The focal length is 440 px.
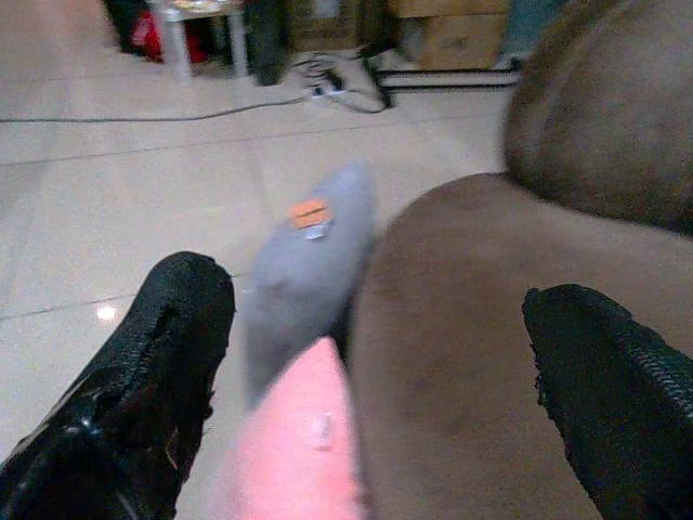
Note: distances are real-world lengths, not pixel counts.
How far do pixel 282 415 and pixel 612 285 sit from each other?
0.339 m

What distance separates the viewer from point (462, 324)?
0.395 meters

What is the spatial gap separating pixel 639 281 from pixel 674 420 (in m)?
0.457

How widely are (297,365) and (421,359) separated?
118mm

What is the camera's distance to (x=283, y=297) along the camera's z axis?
1.459ft

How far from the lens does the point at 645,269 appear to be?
0.463 metres

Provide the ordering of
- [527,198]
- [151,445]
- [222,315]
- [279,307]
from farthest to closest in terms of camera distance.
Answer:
[527,198], [279,307], [222,315], [151,445]

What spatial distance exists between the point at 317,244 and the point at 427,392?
0.633ft

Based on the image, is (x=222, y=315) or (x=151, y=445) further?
(x=222, y=315)

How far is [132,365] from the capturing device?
0.202 feet

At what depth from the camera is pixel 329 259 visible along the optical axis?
0.468 meters

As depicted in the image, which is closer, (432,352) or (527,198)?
(432,352)

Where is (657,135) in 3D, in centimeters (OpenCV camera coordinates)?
(34.5, -13.6, 49.1)

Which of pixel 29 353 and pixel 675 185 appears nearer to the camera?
pixel 675 185

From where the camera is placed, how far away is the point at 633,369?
2.66 inches

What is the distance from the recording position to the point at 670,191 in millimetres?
520

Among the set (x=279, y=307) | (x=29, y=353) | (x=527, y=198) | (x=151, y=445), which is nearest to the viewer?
(x=151, y=445)

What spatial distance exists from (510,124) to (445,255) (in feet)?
0.723

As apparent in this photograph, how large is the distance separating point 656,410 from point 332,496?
331mm

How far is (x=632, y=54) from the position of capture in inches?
18.26

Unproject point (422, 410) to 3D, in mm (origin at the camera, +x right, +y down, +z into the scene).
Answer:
(59, 121, 350)

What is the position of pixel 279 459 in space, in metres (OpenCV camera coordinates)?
(-0.057, 0.166, 0.361)

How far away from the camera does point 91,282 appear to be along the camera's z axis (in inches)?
36.93
